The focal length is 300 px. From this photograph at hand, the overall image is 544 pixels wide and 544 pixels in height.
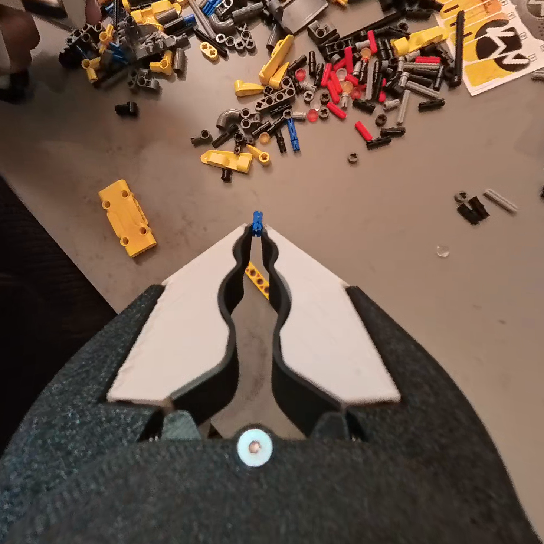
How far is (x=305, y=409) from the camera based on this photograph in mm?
75

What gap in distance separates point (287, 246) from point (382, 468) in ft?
0.258

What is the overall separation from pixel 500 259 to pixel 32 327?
32.1 cm

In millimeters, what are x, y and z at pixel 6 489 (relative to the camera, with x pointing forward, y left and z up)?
(50, 45, -36)

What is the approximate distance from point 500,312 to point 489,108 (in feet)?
0.459

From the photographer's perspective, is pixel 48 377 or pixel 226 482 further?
pixel 48 377

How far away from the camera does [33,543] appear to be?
42 millimetres

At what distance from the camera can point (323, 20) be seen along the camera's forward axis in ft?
0.700

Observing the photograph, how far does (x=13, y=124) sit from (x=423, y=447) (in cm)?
33.8

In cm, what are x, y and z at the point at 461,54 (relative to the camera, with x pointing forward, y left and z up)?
(20.3, -12.9, 15.0)

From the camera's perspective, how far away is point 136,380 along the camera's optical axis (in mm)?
67

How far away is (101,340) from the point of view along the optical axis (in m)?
0.077

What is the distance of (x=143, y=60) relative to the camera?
220 mm

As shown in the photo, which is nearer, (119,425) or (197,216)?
(119,425)

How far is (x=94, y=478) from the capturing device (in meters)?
0.049

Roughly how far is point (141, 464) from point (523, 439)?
25.8cm

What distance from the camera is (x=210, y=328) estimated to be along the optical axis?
8.1 cm

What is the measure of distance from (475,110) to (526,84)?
3.6 centimetres

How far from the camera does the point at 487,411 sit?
0.696 feet

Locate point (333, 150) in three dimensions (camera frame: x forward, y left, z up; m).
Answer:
(0.216, -0.044, 0.090)
